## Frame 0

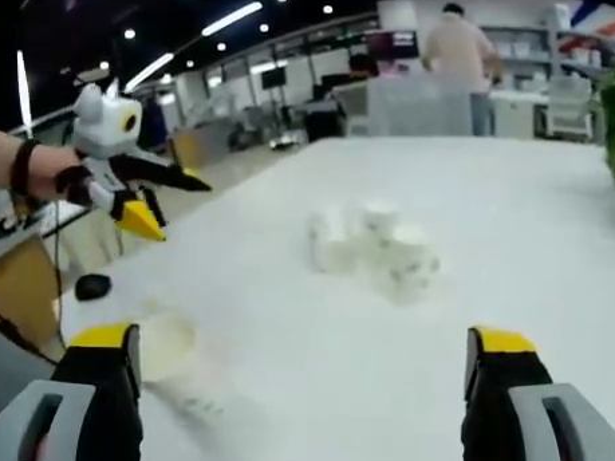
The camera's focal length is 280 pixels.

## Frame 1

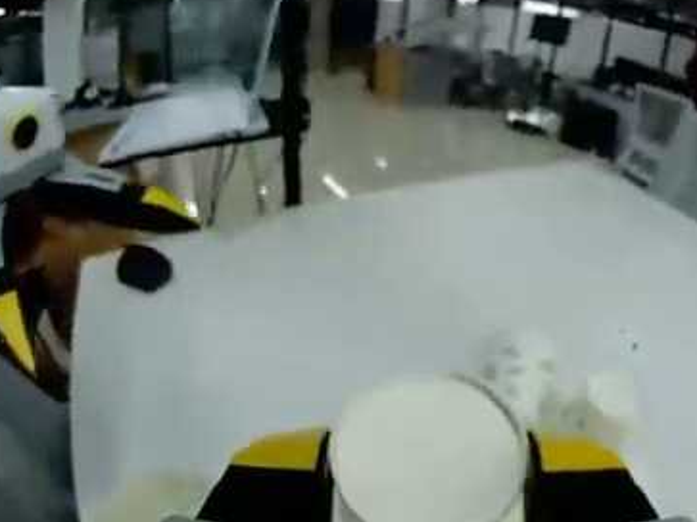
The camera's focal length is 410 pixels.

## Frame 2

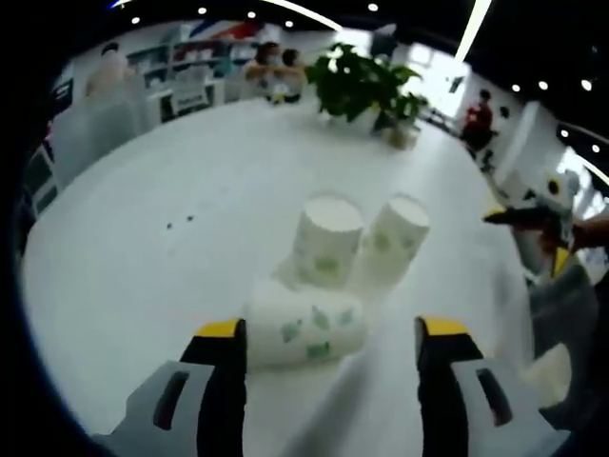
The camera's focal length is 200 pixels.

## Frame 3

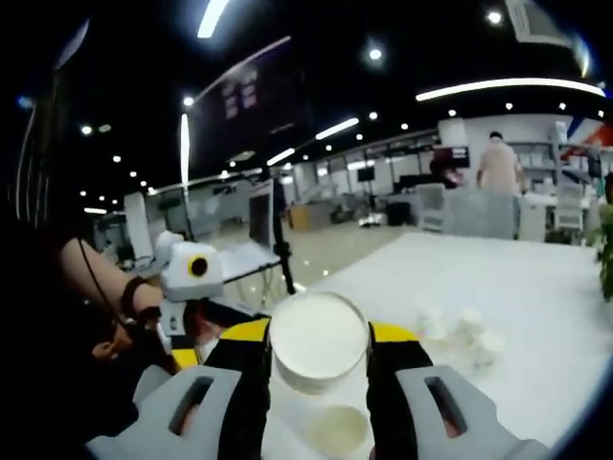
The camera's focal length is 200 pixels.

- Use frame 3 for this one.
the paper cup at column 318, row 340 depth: 0.09 metres.
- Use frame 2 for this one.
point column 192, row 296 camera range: 0.17 metres.
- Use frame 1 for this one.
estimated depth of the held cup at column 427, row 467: 0.09 metres.
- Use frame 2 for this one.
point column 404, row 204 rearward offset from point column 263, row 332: 0.08 metres.
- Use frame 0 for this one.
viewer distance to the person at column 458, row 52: 1.69 metres.
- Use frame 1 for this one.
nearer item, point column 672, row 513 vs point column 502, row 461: Point column 502, row 461.
